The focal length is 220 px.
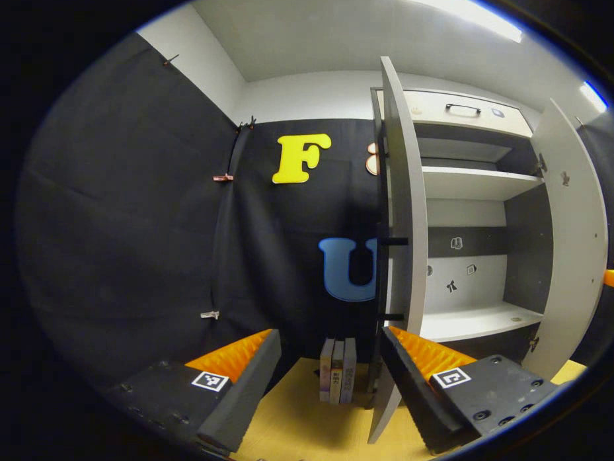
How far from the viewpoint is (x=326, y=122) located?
1038 millimetres

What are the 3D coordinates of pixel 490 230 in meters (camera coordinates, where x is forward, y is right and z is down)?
(0.591, 0.705, -0.002)

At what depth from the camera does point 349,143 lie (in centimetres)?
97.3

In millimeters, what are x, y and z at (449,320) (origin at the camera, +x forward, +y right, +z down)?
(473, 417, 309)

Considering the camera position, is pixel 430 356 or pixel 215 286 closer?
pixel 430 356

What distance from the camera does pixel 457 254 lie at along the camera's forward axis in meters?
0.63

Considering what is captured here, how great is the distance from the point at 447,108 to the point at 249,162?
37.47 inches

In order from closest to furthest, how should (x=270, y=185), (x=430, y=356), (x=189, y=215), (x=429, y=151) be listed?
(x=430, y=356) < (x=429, y=151) < (x=189, y=215) < (x=270, y=185)

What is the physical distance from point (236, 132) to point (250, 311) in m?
1.10

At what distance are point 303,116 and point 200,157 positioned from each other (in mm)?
754

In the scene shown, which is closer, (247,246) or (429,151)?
(429,151)

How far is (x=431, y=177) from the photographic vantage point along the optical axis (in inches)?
19.47

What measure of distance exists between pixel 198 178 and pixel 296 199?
47.2cm

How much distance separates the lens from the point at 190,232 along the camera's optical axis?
798 millimetres

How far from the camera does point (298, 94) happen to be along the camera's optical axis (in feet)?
4.17

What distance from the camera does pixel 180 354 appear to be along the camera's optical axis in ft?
1.99

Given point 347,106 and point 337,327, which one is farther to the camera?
point 347,106

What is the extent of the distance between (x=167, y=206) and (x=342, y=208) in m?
0.74

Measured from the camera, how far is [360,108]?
109.4 centimetres

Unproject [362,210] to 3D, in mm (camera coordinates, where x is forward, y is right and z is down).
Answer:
(903, 243, -100)

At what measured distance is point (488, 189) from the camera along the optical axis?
1.613ft

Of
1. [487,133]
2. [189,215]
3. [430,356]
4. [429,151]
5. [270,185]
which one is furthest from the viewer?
[270,185]

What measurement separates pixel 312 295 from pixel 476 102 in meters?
1.09
